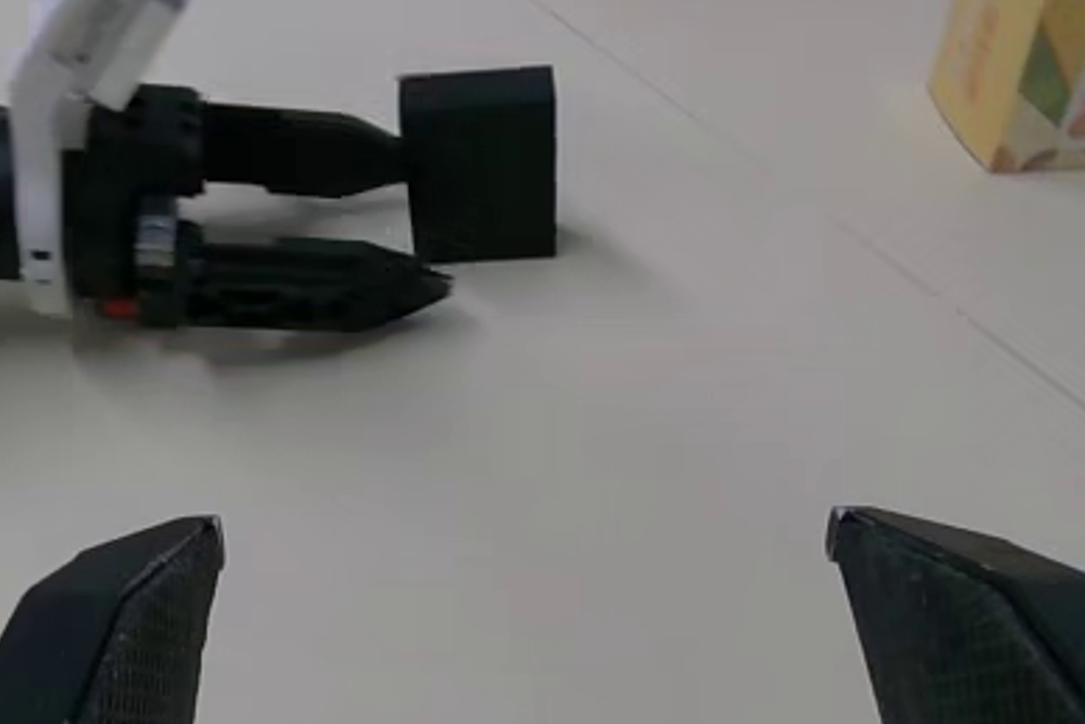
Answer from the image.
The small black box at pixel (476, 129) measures 0.042 metres across.
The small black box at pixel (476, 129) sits 0.308 metres from the camera.
